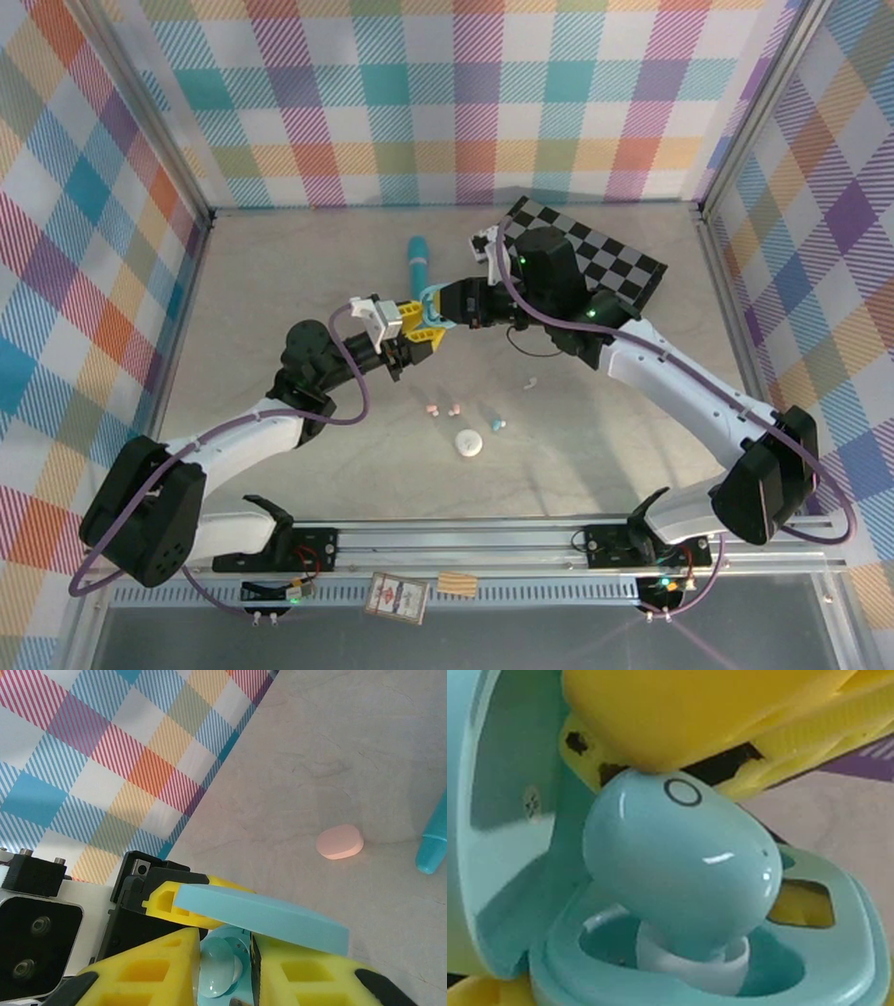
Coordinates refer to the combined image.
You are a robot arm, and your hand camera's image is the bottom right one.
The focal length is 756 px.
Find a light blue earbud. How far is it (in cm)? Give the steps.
Location: (680, 857)
Edge pixels: (583, 841), (769, 912)
Span in pixels = sqrt((769 - 583)^2 + (912 - 841)^2) = 199 px
Physical span ≈ 2.0 cm
Distance from the camera = focal length * physical span / span in pixels = 756 * 2.0 / 199 = 7.6 cm
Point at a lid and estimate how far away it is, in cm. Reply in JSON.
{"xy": [450, 813], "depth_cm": 7.0}
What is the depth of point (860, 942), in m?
0.081
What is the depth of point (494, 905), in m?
0.080
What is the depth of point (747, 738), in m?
0.075
